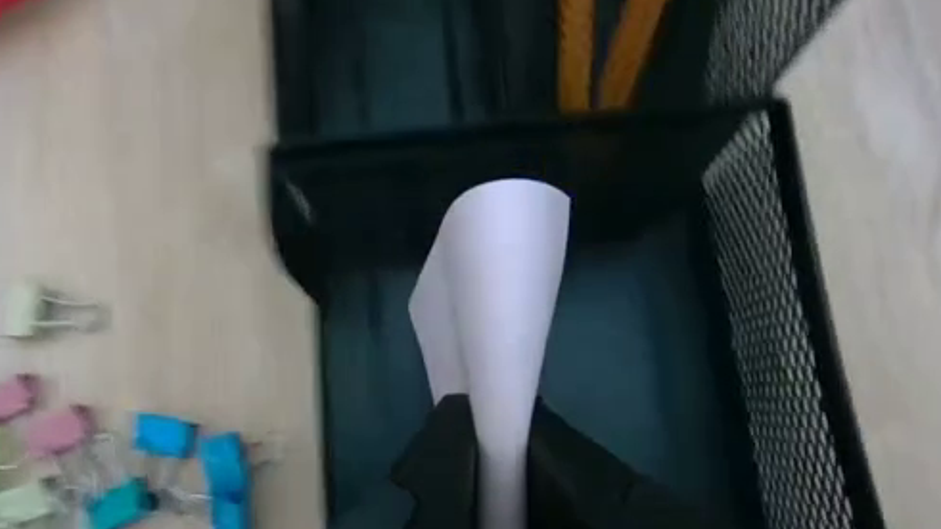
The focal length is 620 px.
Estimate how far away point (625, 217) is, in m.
0.166
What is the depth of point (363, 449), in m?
0.160
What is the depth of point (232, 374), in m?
0.168
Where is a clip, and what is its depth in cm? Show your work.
Position in the image: (33, 301)
Edge pixels: (6, 310), (102, 310)
Size in pixels = 102 - 6 = 96 px
True size: about 2.6 cm
Depth = focal length * true size / size in pixels = 620 * 2.6 / 96 = 16.8 cm
